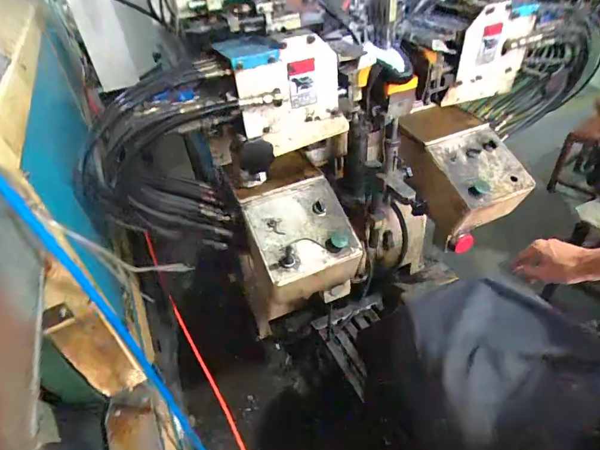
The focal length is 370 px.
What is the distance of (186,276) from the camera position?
4.086 ft

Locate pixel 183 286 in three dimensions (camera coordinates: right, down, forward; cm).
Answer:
(-39.7, 20.9, 126.2)

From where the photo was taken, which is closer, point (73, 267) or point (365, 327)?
point (73, 267)

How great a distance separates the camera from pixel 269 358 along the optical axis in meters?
1.508

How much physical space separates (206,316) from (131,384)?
0.704 m

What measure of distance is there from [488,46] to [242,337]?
4.099 ft

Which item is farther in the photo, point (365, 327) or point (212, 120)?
point (365, 327)

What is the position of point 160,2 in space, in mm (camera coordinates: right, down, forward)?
(-330, -525, 873)

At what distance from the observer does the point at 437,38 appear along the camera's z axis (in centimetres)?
84.0

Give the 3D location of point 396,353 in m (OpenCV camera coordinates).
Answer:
(0.323, 0.431, 1.241)

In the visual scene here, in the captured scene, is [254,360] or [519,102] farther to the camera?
[254,360]

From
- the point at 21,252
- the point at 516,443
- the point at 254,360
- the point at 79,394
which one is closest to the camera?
the point at 21,252

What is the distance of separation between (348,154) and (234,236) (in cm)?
46.4

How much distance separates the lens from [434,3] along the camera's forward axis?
90.5cm

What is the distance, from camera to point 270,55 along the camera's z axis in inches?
24.88

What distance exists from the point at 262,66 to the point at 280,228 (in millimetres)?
359

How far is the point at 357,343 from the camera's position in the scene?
4.103 ft

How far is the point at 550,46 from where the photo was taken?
103.6 centimetres

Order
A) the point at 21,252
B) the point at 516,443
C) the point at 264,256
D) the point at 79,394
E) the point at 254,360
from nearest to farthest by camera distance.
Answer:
the point at 21,252 → the point at 516,443 → the point at 79,394 → the point at 264,256 → the point at 254,360

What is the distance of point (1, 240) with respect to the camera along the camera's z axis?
35.9 cm

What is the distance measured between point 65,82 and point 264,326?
1234mm

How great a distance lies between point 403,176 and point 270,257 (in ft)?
1.419

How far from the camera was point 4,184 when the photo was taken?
1.207 feet
